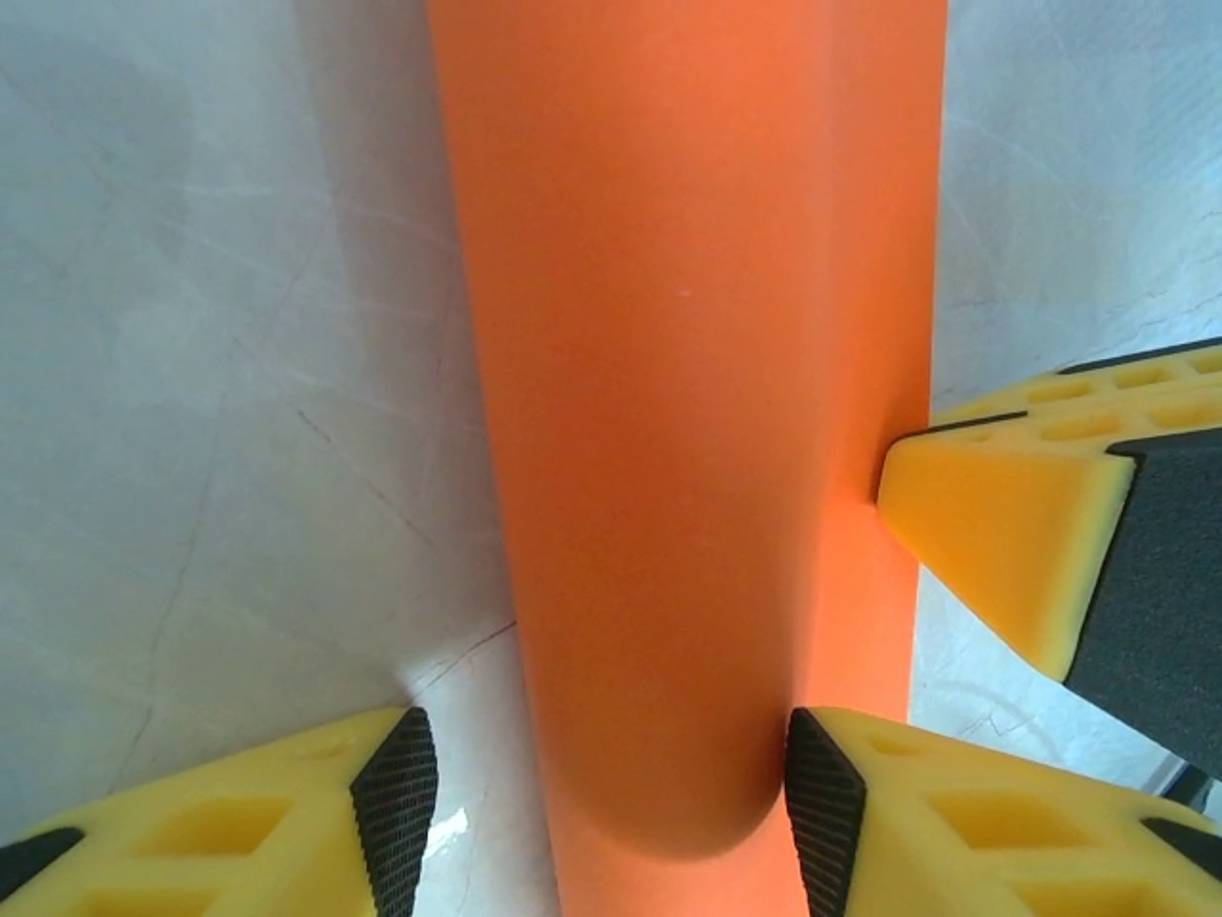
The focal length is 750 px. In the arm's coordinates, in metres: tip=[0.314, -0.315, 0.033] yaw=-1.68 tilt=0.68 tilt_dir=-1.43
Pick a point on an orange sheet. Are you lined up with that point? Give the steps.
Orange sheet: at (697, 180)
Where the gripper would land if lowered vertically: (606, 744)
Offset right in the picture ~ 0.007 m
Offset up in the picture ~ 0.065 m
Picture right, in the arm's axes = (cos(yaw), sin(yaw)) = (cos(-1.68), sin(-1.68)) = (-0.109, -0.994)
Picture up, in the arm's axes = (-sin(yaw), cos(yaw)) = (0.994, -0.109)
Move = offset right * picture right + offset up * picture up = 0.007 * (-0.109, -0.994) + 0.065 * (0.994, -0.109) = (0.064, -0.014) m
Target = tip + move = (0.314, -0.315) + (0.064, -0.014) = (0.378, -0.329) m
Distance to move = sqrt(0.064**2 + (-0.014)**2) = 0.066 m
Lined up (within 0.02 m)? 0.066 >= 0.02, so no
